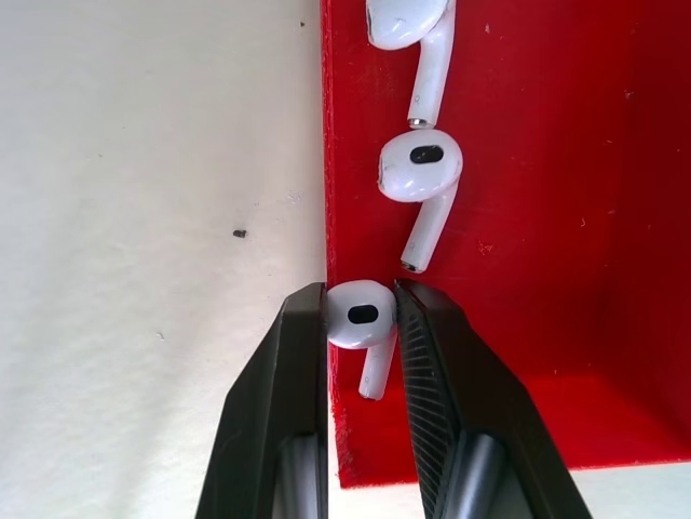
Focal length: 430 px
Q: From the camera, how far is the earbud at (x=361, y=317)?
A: roughly 0.096 meters
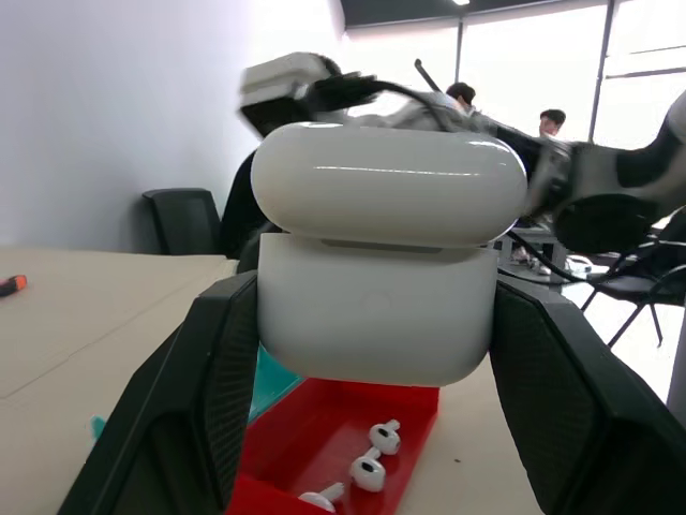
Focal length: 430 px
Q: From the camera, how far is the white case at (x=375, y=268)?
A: roughly 0.086 meters
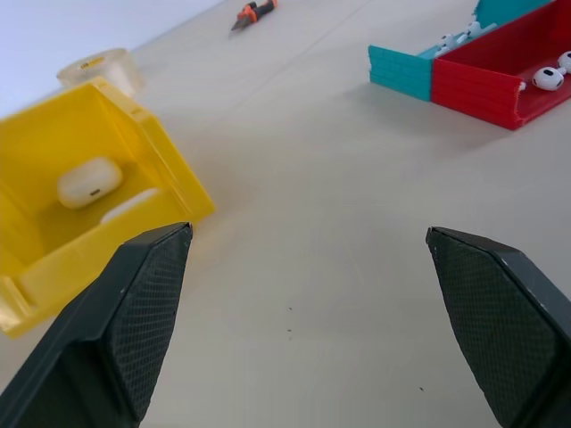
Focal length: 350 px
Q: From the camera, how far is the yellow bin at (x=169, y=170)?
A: roughly 0.228 meters
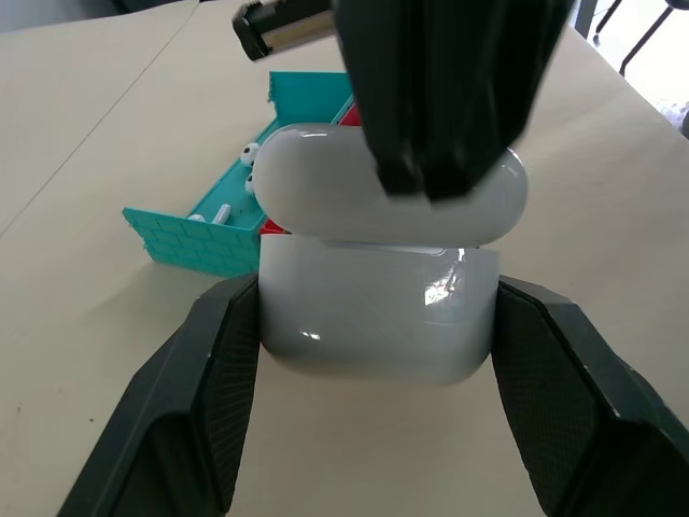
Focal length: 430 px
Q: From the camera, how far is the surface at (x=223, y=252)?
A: roughly 0.215 meters
